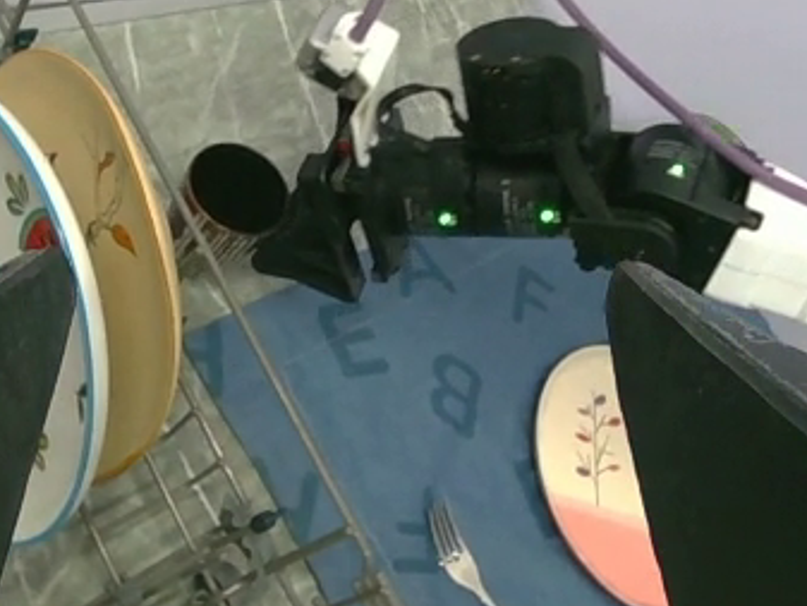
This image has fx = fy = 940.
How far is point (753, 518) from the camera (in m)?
0.092
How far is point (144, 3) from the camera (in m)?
0.741
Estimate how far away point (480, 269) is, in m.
0.763
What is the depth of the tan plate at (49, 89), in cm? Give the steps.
True size ≈ 17.3 cm
Edges: (46, 52), (157, 436)
Apparent size = sqrt((157 - 46)^2 + (436 - 52)^2) = 400 px
Depth = focal length * true size / apparent size = 940 * 17.3 / 400 = 40.7 cm
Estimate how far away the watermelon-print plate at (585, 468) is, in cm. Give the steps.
True size ≈ 17.4 cm
Edges: (563, 362), (617, 598)
Apparent size = sqrt((617 - 563)^2 + (598 - 362)^2) = 242 px
Depth = focal length * true size / apparent size = 940 * 17.4 / 242 = 67.6 cm
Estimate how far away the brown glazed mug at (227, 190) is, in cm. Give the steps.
True size ≈ 7.5 cm
Edges: (222, 144), (235, 260)
Apparent size = sqrt((235 - 222)^2 + (260 - 144)^2) = 117 px
Depth = focal length * true size / apparent size = 940 * 7.5 / 117 = 60.3 cm
